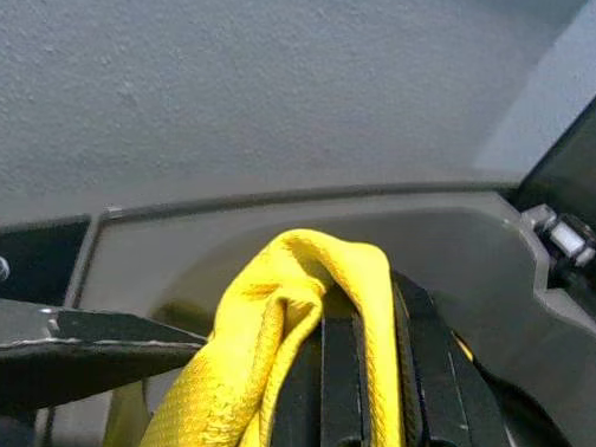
Prompt: Is the spot at (15, 233) at a shallower depth than the spot at (238, 241)? (yes/no)
Response: yes

Prompt: How far does the spot at (440, 341) lie from the point of view of this shot (millimetres)?
Response: 77

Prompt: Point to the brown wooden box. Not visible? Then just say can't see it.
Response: can't see it

Prompt: Give a pixel on the yellow garment, and its distance along the optical axis in millimetres. Not visible? Then just say can't see it.
Response: (274, 384), 80 mm

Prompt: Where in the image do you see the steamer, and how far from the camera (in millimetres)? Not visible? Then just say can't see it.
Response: can't see it

